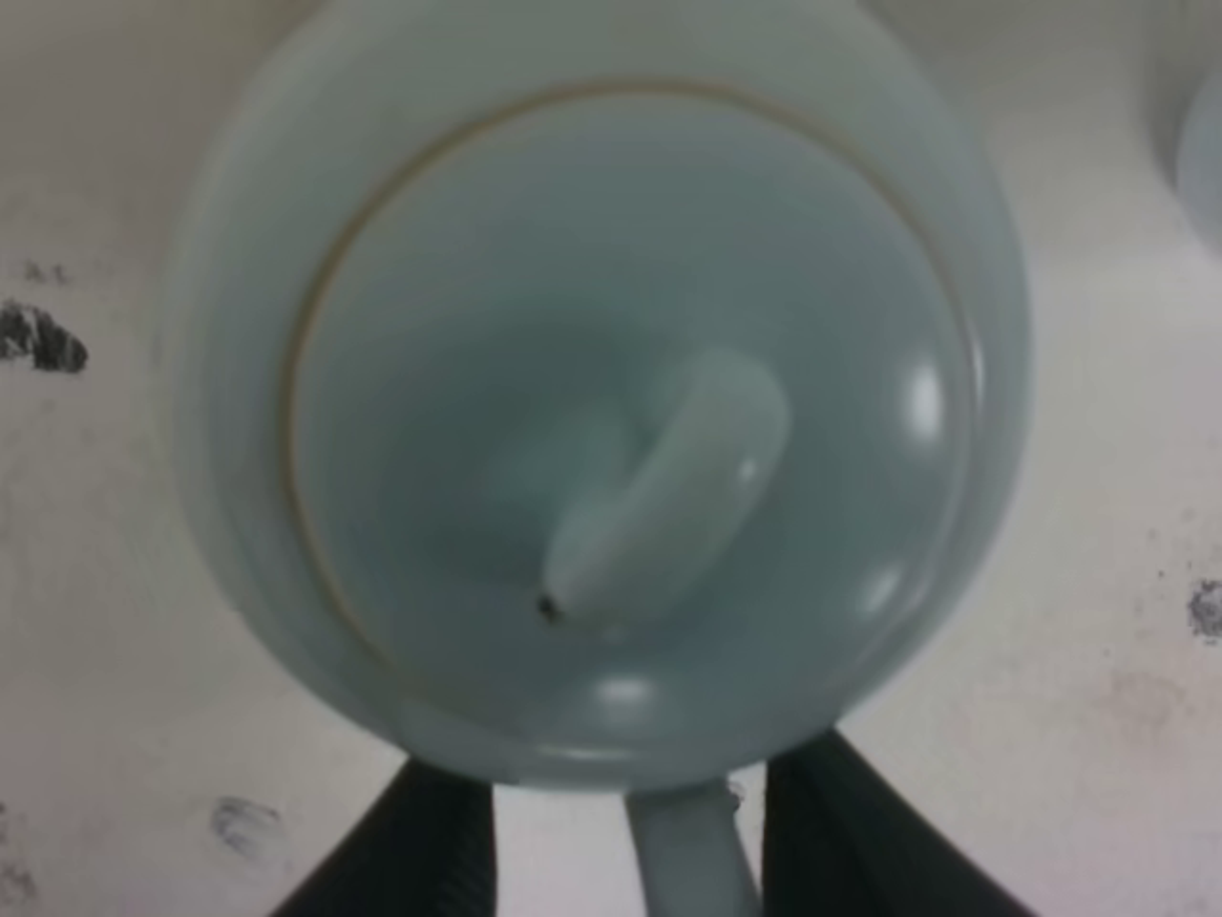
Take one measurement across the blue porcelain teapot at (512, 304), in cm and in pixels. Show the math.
Actual size ≈ 11.5 cm
Opposite edges: (232, 126), (962, 591)
Size in pixels = √((962 - 232)² + (591 - 126)²) = 866 px
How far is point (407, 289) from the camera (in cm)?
7.3
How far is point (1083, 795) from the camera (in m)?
0.18
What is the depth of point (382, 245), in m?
0.07
